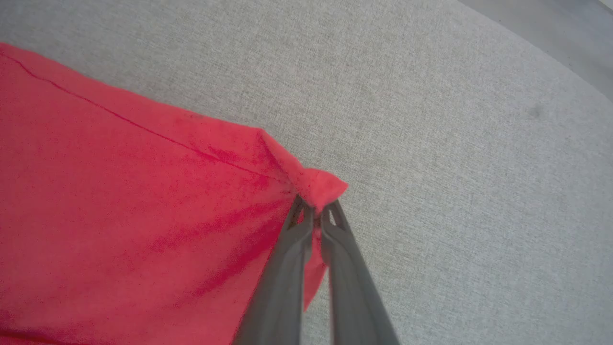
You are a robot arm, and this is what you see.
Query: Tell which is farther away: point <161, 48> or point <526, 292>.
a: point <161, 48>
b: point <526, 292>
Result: b: point <526, 292>
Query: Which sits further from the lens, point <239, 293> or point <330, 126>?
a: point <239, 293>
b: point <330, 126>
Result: b: point <330, 126>
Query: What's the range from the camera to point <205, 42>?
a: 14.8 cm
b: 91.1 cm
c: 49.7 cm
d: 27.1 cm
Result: a: 14.8 cm
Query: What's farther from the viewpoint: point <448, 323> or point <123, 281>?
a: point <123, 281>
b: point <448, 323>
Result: b: point <448, 323>
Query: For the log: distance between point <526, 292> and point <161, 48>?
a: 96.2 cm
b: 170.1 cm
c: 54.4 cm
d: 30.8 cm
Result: d: 30.8 cm
